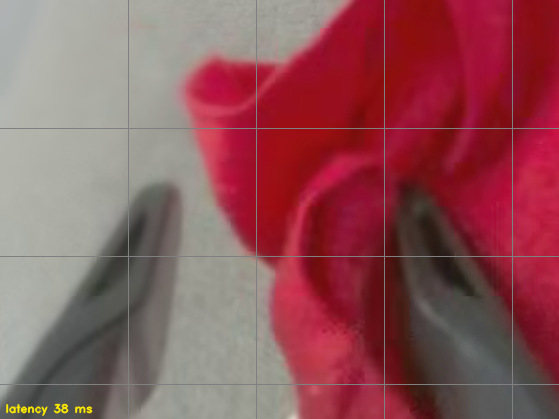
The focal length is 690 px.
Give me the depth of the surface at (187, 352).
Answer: 0.216 m.
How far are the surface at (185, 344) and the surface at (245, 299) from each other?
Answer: 0.031 m.
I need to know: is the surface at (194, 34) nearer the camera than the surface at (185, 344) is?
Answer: Nope.
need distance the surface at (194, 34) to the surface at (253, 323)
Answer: 0.124 m.
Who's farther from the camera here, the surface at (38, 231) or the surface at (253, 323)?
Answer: The surface at (38, 231).
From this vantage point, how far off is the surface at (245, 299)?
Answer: 0.200 m.
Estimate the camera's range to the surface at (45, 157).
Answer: 0.344 m.
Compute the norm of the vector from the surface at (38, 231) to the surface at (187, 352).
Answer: 0.146 m.
